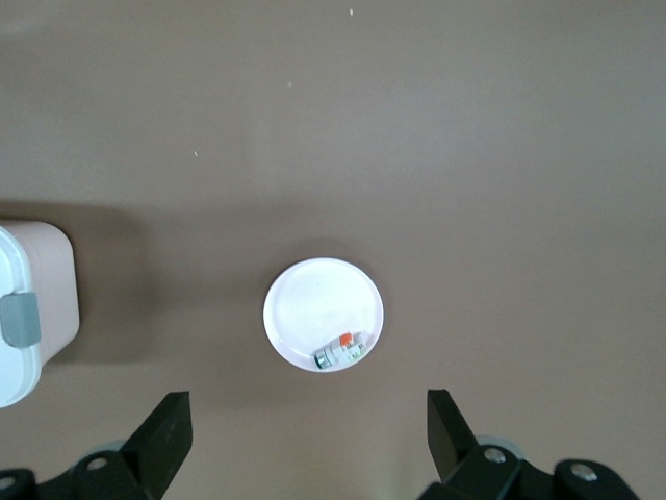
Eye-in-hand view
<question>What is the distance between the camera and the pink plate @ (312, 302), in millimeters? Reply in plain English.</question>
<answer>Relative to the camera, the pink plate @ (312, 302) sits at a depth of 630 millimeters.</answer>
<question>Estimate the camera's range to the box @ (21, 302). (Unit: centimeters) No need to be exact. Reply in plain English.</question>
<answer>The range from the camera to the box @ (21, 302) is 46 centimeters.</answer>
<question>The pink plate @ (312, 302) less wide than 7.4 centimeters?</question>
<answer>No.</answer>
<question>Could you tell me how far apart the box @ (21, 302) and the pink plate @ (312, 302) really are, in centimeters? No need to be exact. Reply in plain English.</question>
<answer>The box @ (21, 302) and the pink plate @ (312, 302) sit about 37 centimeters from each other.</answer>
